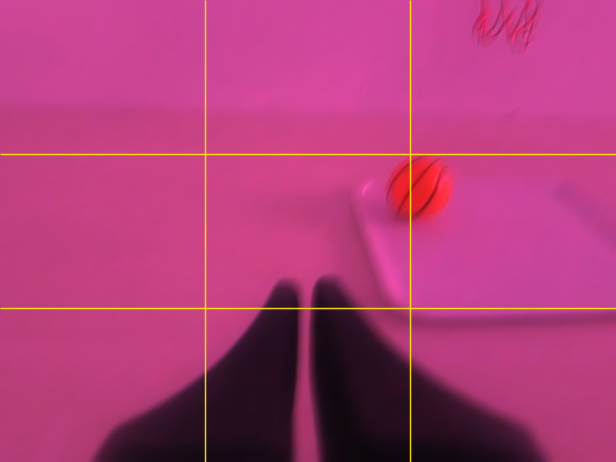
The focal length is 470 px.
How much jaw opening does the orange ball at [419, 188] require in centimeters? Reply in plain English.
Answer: The estimated width of the orange ball at [419, 188] is 5.7 cm.
